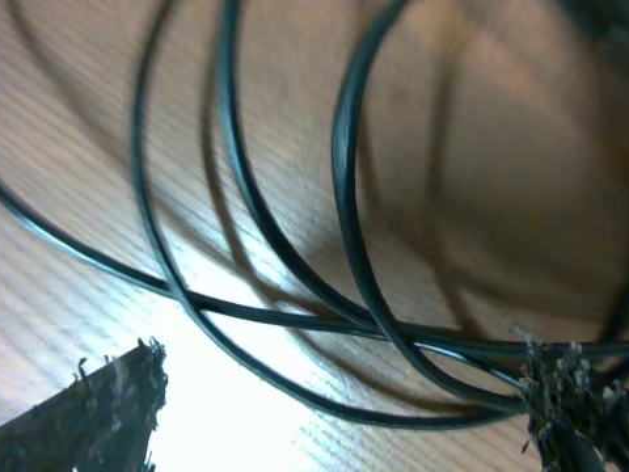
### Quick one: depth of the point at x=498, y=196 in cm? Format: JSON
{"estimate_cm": 13.4}

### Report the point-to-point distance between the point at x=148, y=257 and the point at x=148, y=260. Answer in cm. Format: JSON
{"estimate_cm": 0.1}

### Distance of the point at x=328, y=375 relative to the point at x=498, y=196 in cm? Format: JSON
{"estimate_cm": 8.4}

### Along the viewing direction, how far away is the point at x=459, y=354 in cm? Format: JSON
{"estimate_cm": 13.7}

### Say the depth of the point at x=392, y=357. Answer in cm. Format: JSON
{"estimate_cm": 14.4}

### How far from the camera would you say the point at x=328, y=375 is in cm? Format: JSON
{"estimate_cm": 14.9}

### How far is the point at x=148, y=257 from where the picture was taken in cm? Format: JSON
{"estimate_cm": 15.8}

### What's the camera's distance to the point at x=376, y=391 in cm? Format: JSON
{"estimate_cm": 14.6}

